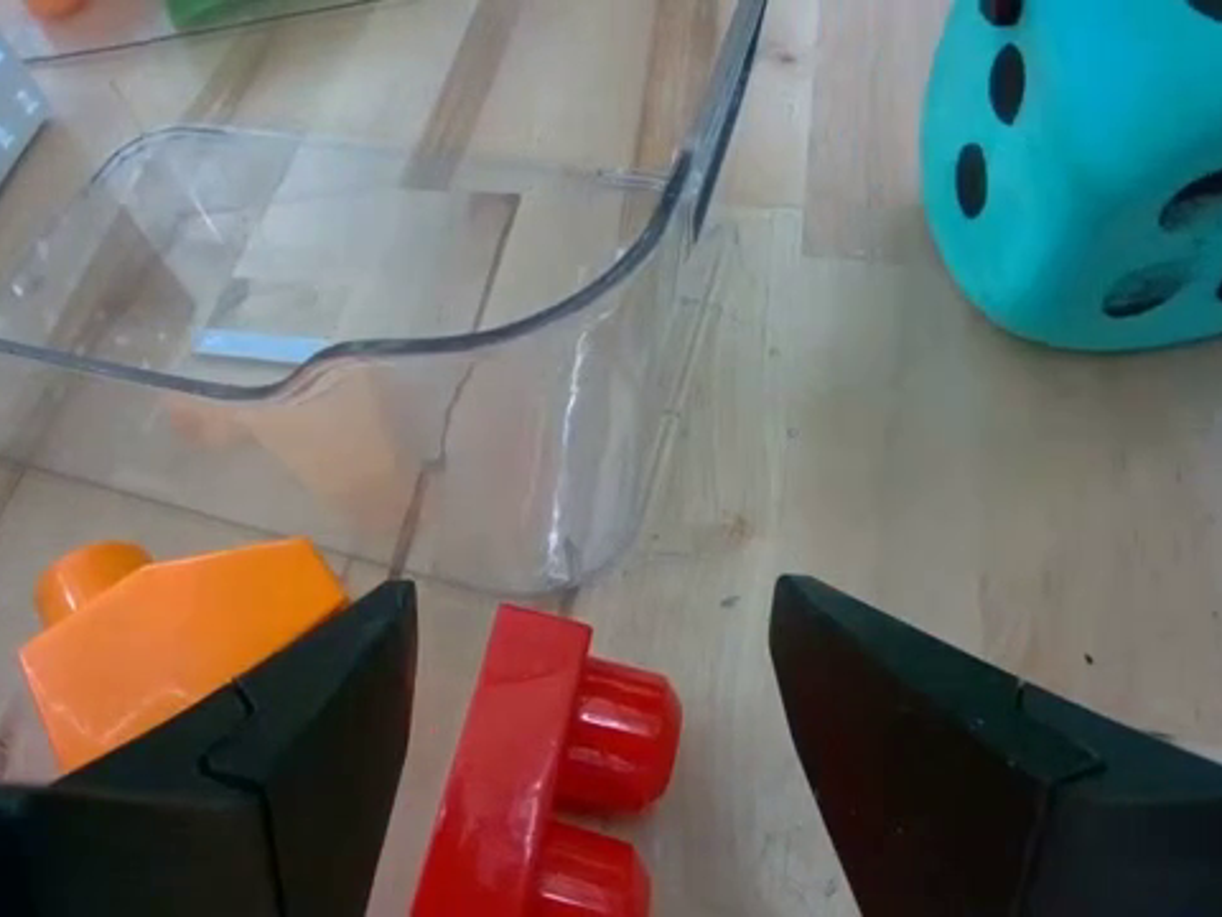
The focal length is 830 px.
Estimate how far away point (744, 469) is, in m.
0.204
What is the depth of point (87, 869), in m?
0.040
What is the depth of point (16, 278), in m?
0.281
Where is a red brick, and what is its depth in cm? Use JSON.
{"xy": [551, 780], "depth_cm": 14.3}
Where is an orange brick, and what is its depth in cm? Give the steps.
Pixel: (174, 625)
Edge pixels: (28, 686), (295, 538)
Span in the image = sqrt((295 - 28)^2 + (686 - 538)^2) = 305 px
True span ≈ 6.2 cm
Distance from the camera = focal length * true span / span in the image = 830 * 6.2 / 305 = 16.9 cm
